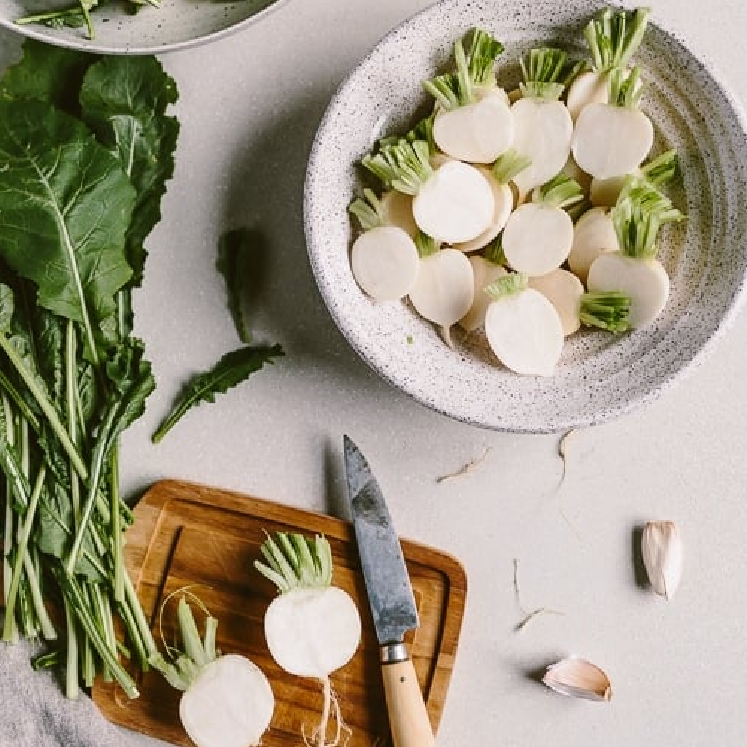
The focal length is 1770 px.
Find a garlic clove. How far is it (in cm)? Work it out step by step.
Pixel: (662, 556)
Opposite edges: (659, 521), (667, 600)
Size in pixels = sqrt((667 - 659)^2 + (600 - 521)^2) = 79 px
True size: about 3.8 cm
Distance = focal length * true size / size in pixels = 1770 * 3.8 / 79 = 85.1 cm
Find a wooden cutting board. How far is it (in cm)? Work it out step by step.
Pixel: (239, 603)
Opposite edges: (128, 537), (439, 722)
Size in pixels = sqrt((439 - 128)^2 + (722 - 537)^2) = 362 px
True size: about 17.7 cm
Distance = focal length * true size / size in pixels = 1770 * 17.7 / 362 = 86.5 cm
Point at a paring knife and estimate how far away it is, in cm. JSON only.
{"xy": [394, 647], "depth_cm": 83.7}
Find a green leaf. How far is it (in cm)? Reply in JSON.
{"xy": [48, 203], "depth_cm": 80.9}
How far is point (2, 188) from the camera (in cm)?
80.9
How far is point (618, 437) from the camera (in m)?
0.860
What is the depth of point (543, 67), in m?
0.812
